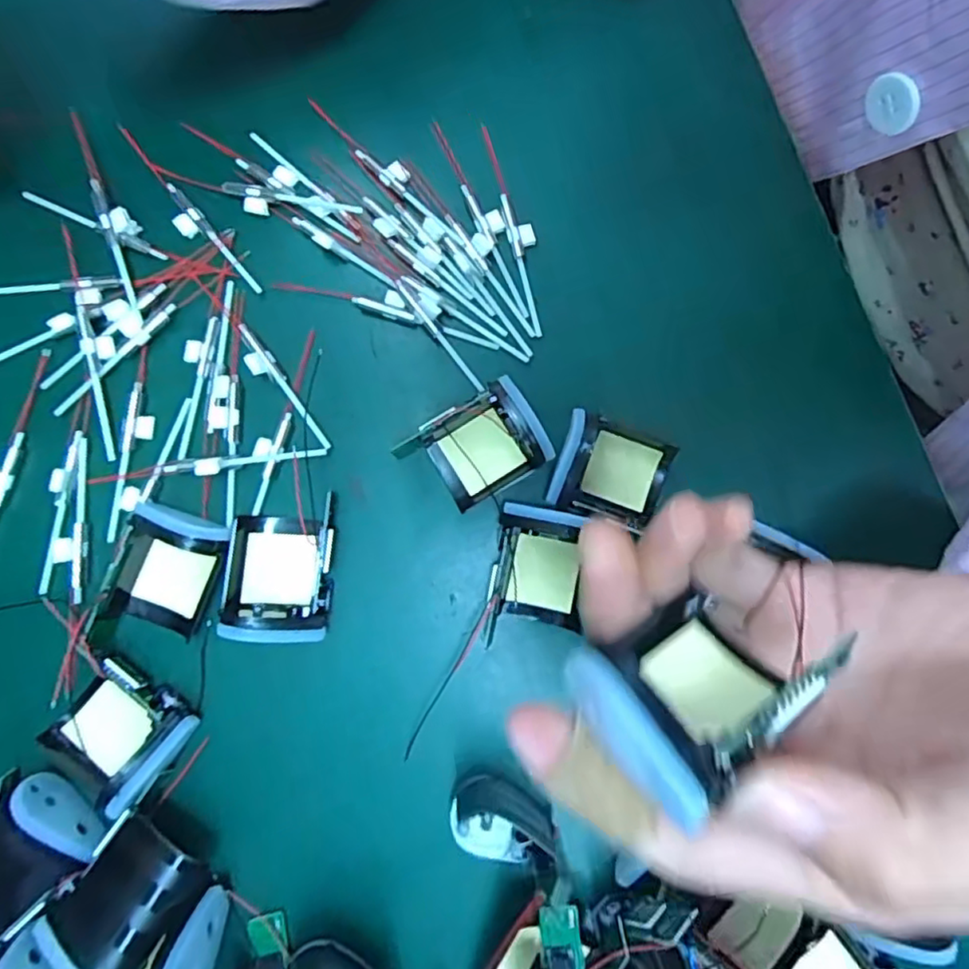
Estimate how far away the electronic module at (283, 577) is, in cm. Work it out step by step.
Endpoints: (331, 492), (218, 635)
Physical size ≈ 6.6 cm
Size in pixels = √((331 − 218)² + (635 − 492)²) = 182 px
Focal length ≈ 640 px
Distance = focal length × physical size / size in pixels = 640 × 6.6 / 182 = 23.2 cm
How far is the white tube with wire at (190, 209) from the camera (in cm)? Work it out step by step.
Endpoints: (118, 126), (263, 291)
Physical size ≈ 8.7 cm
Size in pixels = √((263 − 118)² + (291 − 126)²) = 220 px
Distance = focal length × physical size / size in pixels = 640 × 8.7 / 220 = 25.3 cm
